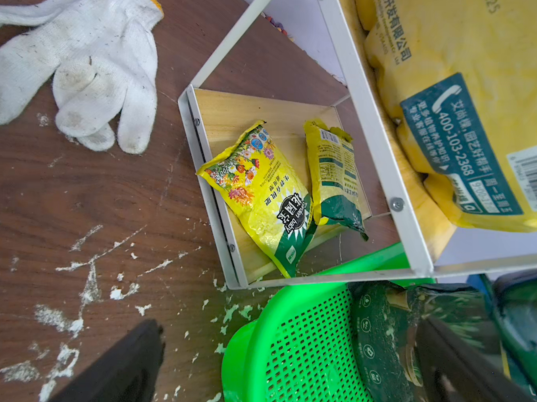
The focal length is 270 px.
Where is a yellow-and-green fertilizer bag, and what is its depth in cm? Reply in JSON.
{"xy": [251, 174], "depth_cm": 26.7}
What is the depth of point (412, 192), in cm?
15.1
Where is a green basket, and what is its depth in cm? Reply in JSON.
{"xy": [291, 377], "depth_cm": 29.2}
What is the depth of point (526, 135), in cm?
11.4
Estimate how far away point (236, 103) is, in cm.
31.9
